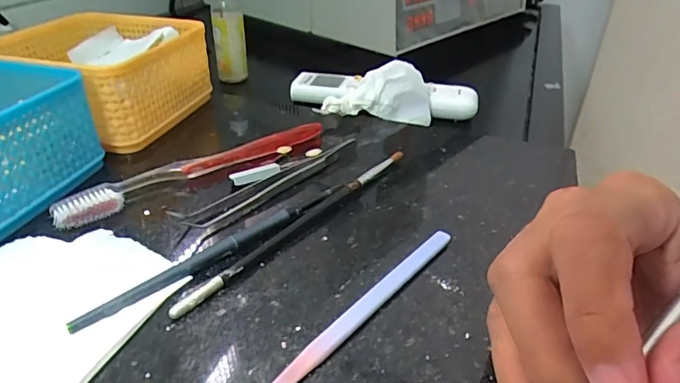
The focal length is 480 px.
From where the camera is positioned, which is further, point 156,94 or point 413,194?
point 156,94

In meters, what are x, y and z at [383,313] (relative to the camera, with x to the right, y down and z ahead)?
(0.020, 0.056, 0.219)

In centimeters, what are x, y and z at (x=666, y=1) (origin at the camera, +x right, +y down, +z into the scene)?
(65.9, -38.4, 97.1)

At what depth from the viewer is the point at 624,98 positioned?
1050 mm

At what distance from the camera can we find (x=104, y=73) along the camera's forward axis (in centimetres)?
30.4

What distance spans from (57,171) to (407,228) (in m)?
0.211

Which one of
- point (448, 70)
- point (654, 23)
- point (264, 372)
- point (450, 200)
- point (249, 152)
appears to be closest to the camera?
point (264, 372)

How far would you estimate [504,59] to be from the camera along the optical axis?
0.745 metres

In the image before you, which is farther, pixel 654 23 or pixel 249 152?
pixel 654 23

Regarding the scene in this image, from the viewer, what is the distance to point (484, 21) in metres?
0.641

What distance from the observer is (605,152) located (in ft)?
3.618

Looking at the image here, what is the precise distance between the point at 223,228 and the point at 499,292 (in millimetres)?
171

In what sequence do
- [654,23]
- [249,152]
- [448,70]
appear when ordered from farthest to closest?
1. [654,23]
2. [448,70]
3. [249,152]

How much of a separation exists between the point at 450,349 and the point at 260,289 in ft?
0.302

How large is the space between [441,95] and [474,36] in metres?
0.228

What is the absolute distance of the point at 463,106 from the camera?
17.62 inches

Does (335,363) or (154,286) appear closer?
(335,363)

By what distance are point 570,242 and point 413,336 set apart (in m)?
0.097

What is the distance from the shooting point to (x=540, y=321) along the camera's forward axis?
0.141 metres

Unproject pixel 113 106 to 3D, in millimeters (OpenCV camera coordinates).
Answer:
(-152, -57, 319)

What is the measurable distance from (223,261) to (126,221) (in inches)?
2.77

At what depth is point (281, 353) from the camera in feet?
0.657

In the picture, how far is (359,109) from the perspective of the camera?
0.386 meters
